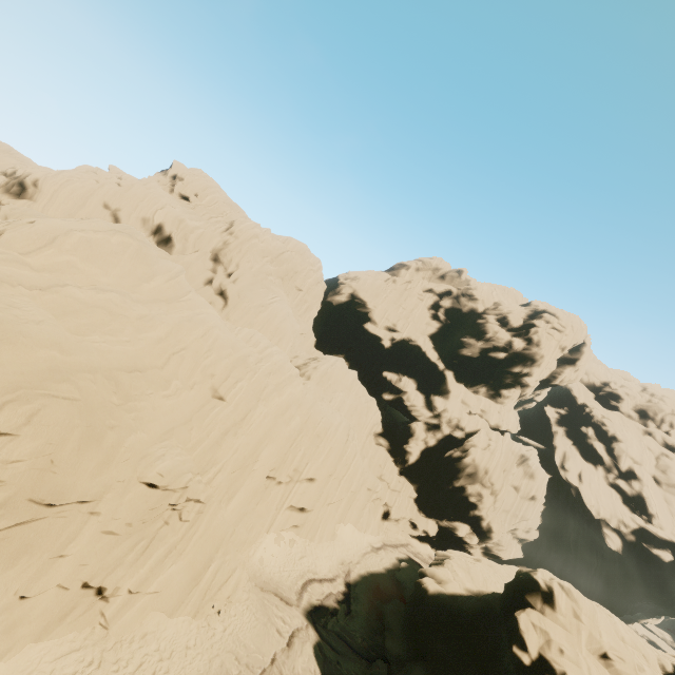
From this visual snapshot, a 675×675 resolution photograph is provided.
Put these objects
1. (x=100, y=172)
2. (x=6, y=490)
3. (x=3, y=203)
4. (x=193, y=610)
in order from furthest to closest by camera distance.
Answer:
1. (x=100, y=172)
2. (x=3, y=203)
3. (x=193, y=610)
4. (x=6, y=490)

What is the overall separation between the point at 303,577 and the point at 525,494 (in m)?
35.1

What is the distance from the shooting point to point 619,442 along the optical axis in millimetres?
53438

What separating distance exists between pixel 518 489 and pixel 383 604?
28.8 m

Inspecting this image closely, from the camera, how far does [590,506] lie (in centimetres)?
4638

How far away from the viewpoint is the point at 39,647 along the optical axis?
13375 millimetres

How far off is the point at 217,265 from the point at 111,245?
19.1 metres

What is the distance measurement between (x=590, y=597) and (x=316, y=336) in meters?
51.2

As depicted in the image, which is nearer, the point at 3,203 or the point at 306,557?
the point at 306,557

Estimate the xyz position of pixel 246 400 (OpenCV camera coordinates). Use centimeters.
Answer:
(-664, 457, 2456)

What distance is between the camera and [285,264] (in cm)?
4806

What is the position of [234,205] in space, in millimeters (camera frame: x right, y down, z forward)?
(-15444, -19879, 50688)

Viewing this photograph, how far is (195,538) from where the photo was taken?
1995cm

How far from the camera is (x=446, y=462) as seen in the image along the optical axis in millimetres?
42688

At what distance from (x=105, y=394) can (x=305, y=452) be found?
17572 millimetres

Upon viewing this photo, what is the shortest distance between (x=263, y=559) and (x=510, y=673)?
16.2m

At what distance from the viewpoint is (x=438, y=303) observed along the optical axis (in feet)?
191

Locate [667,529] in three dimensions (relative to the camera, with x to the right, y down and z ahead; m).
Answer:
(42.69, 24.93, 43.72)

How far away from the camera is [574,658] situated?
53.9ft

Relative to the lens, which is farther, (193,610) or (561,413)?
(561,413)

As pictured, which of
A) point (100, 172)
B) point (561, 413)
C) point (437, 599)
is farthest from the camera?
point (561, 413)

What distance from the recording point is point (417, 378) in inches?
1976

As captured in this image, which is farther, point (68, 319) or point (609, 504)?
point (609, 504)
